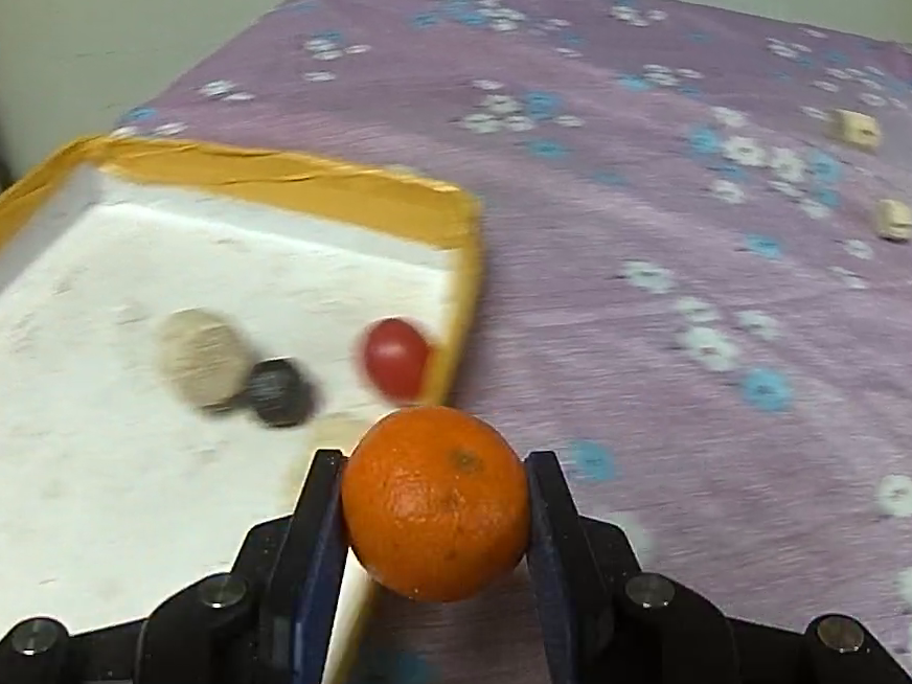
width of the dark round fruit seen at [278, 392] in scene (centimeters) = 2.5
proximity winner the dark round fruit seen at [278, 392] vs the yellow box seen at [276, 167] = dark round fruit
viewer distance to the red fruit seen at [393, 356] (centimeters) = 21.5
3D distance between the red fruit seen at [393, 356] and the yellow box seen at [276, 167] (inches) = 4.7
